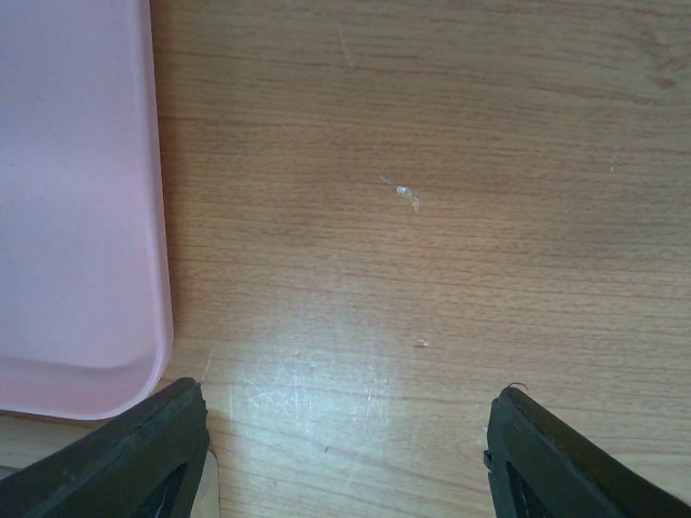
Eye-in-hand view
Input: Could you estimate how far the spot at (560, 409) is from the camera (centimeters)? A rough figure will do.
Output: Somewhere near 13 cm.
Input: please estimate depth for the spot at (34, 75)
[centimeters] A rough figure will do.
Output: About 12 cm from the camera.
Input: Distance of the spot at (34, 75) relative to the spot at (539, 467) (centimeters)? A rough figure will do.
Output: Somewhere around 16 cm.
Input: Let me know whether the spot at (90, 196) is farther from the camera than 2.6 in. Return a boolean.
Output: True
